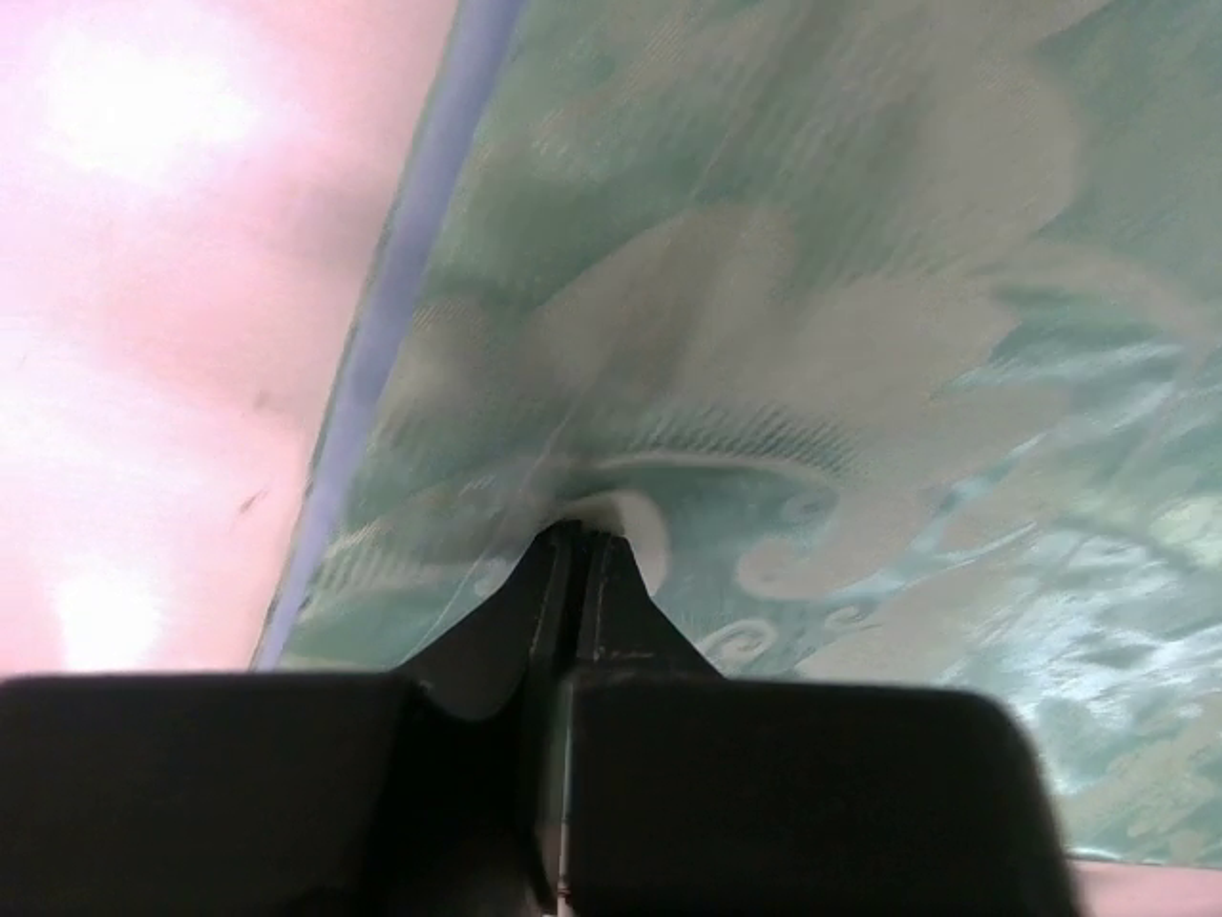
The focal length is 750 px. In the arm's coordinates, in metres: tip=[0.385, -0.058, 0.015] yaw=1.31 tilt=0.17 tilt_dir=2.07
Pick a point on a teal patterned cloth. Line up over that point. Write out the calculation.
Teal patterned cloth: pixel (825, 297)
Where the gripper would land: (580, 549)
Error right in the picture ≈ 0.038 m
Error up in the picture ≈ 0.056 m
Picture right, in the arm's axes = (cos(yaw), sin(yaw)) = (cos(1.31), sin(1.31)) = (0.258, 0.966)
Picture up, in the arm's axes = (-sin(yaw), cos(yaw)) = (-0.966, 0.258)
Move = error right * picture right + error up * picture up = 0.038 * (0.258, 0.966) + 0.056 * (-0.966, 0.258) = (-0.044, 0.051) m
Target = tip + move = (0.385, -0.058) + (-0.044, 0.051) = (0.341, -0.007) m
Length of the move = sqrt((-0.044)^2 + 0.051^2) = 0.067 m
Already lined up (within 0.02 m)? 0.067 >= 0.02, so no
